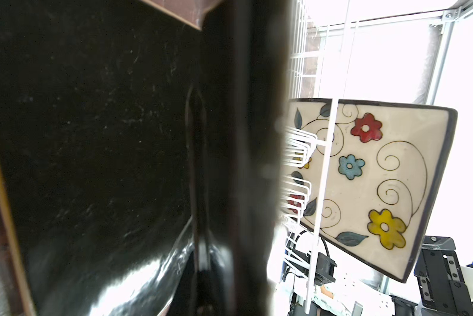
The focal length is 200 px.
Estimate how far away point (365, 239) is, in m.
0.295
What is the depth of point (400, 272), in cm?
25.8
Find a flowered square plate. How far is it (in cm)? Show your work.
Position in the image: (392, 144)
Edge pixels: (340, 248), (384, 102)
Apparent size = √((384 − 340)² + (248 − 102)²) = 152 px
Real size ≈ 21.2 cm
Depth = focal length × real size / apparent size = 200 × 21.2 / 152 = 27.9 cm
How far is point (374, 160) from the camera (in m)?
0.278
